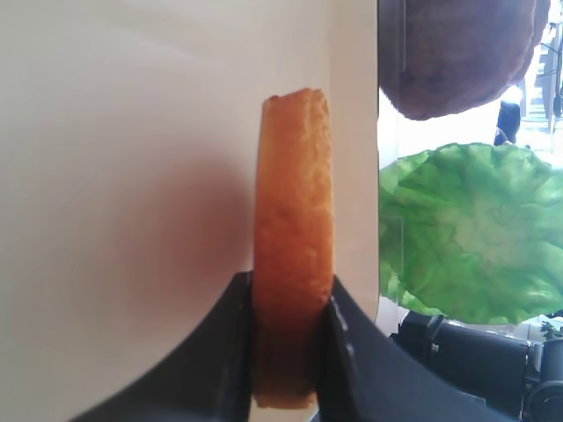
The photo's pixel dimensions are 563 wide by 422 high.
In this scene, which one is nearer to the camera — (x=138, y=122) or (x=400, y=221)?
(x=138, y=122)

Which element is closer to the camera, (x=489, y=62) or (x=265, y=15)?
(x=265, y=15)

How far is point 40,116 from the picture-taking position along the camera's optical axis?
111mm

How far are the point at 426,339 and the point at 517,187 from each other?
0.244 metres

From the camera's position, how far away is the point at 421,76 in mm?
231

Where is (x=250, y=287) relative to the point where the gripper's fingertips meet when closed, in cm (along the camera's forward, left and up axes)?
(-1.5, 0.9, 0.5)

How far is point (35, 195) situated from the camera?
0.112 meters

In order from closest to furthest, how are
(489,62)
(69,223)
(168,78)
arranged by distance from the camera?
(69,223) → (168,78) → (489,62)

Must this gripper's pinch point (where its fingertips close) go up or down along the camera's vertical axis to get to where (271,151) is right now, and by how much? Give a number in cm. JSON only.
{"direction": "up", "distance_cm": 3.8}

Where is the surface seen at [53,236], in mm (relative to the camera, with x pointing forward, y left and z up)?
(117, 62, -12)

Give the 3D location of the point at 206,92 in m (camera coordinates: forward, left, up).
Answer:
(0.155, 0.027, 0.036)

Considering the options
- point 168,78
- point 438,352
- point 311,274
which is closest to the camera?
point 311,274

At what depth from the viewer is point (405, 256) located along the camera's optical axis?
0.285 m

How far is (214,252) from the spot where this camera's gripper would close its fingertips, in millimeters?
55

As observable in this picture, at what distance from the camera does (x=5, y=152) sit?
4.15 inches

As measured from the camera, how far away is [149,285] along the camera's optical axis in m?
0.144

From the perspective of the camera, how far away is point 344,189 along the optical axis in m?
0.244

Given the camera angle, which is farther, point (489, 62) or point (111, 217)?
point (489, 62)

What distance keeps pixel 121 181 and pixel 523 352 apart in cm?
42.2

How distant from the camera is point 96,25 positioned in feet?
0.394

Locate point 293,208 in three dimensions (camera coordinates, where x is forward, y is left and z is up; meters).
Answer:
(0.095, -0.002, -0.004)

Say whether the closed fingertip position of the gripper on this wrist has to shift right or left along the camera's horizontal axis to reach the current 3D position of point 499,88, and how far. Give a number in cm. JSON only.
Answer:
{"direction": "right", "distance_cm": 10.3}

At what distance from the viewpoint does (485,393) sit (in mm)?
410

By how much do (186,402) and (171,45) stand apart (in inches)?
4.46

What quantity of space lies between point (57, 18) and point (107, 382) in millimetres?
107

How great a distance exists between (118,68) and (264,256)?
7.4 centimetres
